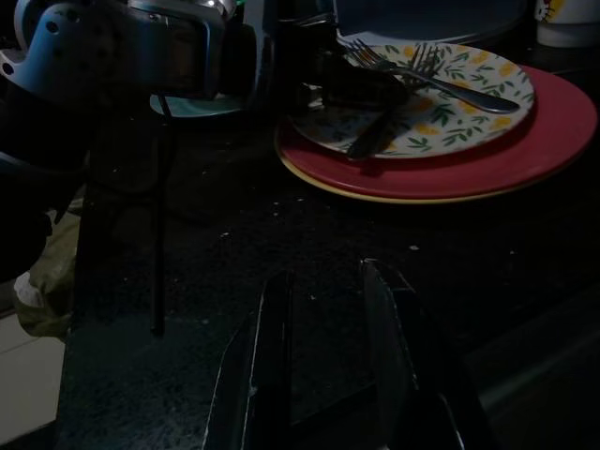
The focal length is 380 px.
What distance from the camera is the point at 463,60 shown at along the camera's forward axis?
0.31 metres

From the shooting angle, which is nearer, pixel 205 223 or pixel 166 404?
pixel 166 404

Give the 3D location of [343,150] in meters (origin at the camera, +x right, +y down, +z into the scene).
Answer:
(0.032, -0.043, 0.251)

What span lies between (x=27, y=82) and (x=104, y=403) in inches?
6.67

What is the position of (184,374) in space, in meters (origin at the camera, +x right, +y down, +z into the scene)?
(-0.051, 0.073, 0.167)

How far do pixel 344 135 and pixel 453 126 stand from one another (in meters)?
0.08

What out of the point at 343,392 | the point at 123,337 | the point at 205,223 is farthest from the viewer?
the point at 205,223

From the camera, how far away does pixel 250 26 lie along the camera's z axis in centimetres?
24.2

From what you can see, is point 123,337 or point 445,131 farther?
point 445,131

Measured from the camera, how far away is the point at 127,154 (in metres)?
0.34

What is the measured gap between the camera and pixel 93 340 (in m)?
0.19

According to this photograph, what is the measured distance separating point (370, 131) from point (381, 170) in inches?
1.70

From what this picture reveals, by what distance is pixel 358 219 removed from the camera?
0.22 metres

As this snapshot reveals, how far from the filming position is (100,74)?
0.21 metres

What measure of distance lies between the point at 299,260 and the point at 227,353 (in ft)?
0.42

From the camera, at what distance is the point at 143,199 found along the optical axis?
10.88 inches

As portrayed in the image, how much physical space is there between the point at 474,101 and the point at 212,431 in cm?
27.9

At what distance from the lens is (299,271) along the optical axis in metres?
0.20

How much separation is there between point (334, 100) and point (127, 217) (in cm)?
17.0

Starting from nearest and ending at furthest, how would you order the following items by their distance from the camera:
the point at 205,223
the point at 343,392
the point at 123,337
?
1. the point at 343,392
2. the point at 123,337
3. the point at 205,223

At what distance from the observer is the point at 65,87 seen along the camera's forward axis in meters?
0.21

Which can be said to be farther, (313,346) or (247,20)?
(247,20)

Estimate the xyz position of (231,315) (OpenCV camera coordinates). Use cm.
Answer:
(-3.3, 5.1, 18.5)
